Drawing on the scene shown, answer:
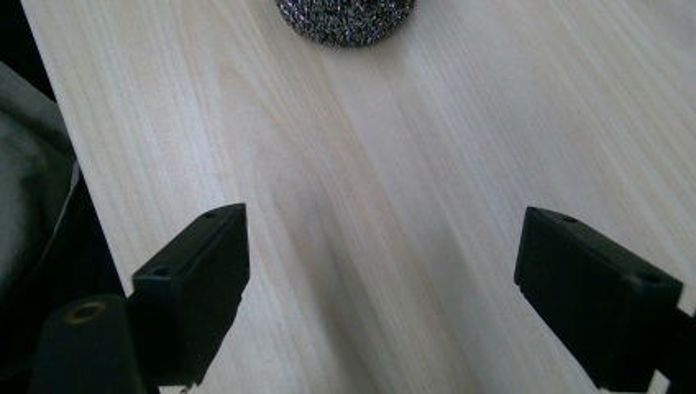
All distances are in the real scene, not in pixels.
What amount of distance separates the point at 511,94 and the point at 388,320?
97mm

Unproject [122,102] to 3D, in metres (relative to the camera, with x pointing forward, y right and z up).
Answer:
(0.145, -0.092, 0.039)

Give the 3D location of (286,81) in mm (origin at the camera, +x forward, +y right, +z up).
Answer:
(142, -24, 46)

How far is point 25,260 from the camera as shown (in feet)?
0.70

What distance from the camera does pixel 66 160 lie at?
255 mm

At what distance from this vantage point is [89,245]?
23.6 cm

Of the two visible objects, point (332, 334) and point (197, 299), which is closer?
point (197, 299)

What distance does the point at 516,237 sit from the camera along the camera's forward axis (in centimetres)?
12.9

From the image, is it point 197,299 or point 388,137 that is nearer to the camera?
point 197,299

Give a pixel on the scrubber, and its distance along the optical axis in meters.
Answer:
(343, 18), 0.130 meters

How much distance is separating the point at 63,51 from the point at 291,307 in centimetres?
14.4

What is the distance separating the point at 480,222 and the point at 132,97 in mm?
146

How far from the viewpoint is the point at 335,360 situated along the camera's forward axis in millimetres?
128

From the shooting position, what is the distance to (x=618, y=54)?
135 mm

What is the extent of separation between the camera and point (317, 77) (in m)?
0.14

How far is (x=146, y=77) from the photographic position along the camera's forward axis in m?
0.15

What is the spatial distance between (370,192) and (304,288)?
43 millimetres

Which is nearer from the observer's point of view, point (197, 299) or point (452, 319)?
point (197, 299)
